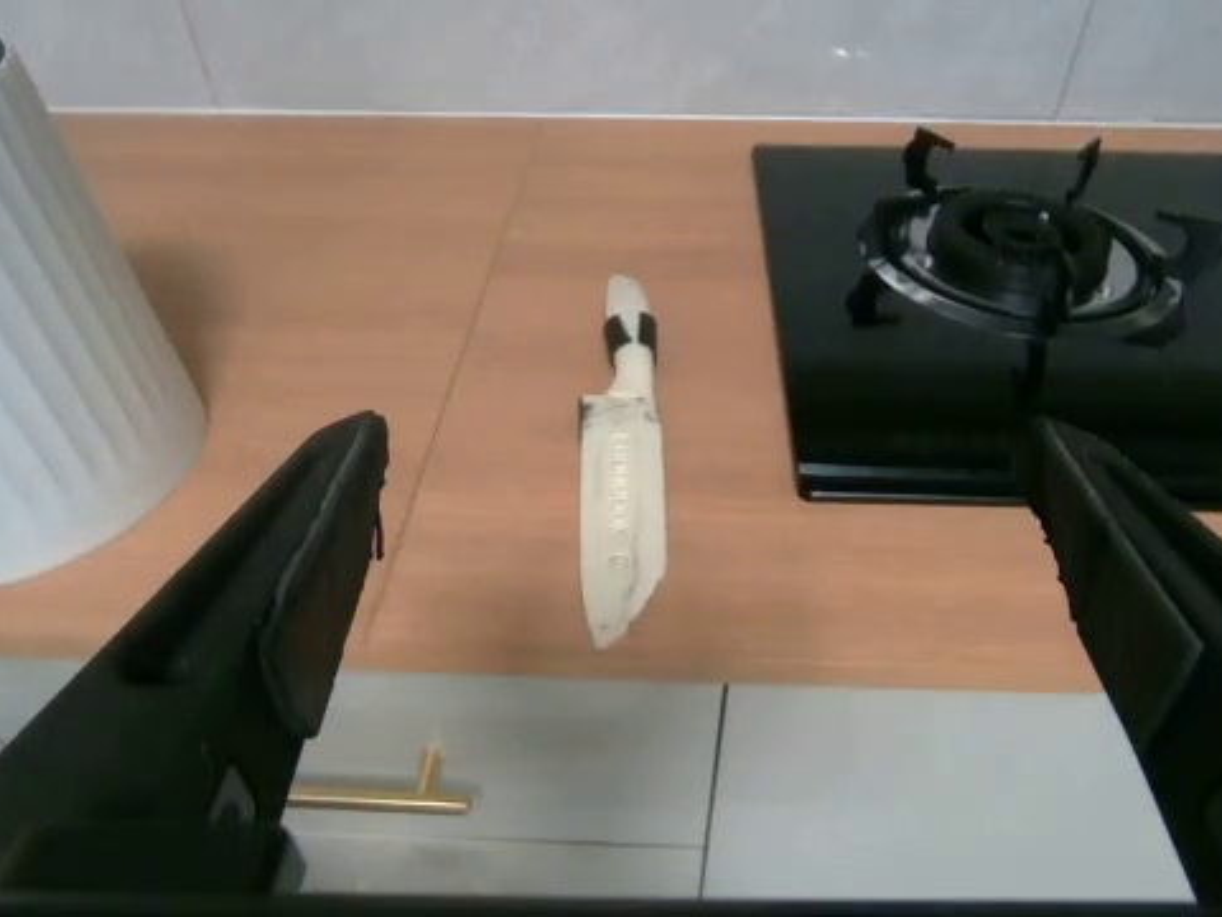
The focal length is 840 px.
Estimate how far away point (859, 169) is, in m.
0.683
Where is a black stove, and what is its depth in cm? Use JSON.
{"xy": [1139, 294], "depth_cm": 55.3}
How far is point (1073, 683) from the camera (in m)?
0.359
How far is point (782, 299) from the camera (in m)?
0.550
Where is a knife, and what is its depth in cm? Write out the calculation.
Location: (625, 472)
Endpoints: (581, 462), (660, 462)
Apparent size = 660 - 581 = 79 px
Actual size ≈ 4.0 cm
Distance = focal length · actual size / apparent size = 840 · 4.0 / 79 = 42.5 cm
